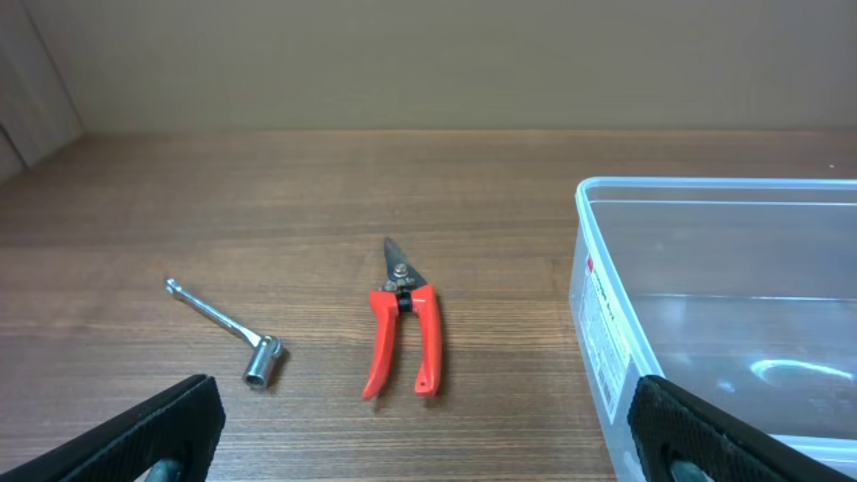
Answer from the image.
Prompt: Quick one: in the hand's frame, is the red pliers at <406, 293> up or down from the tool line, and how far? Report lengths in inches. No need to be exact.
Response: down by 4

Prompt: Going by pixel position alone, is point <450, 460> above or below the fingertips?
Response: below

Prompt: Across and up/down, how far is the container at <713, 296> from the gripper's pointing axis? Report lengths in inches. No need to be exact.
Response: right by 9 / down by 4

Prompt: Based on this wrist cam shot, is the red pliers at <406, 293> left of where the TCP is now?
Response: yes

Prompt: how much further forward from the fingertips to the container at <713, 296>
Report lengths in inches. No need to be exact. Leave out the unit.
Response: 8

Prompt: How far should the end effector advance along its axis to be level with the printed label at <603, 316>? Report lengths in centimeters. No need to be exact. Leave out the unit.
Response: 11

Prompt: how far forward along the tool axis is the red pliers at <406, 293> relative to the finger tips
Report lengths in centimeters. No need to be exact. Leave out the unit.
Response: 22

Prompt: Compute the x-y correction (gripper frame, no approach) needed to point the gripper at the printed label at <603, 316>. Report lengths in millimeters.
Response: right by 88 / down by 59

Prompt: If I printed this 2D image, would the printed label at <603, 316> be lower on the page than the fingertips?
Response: no

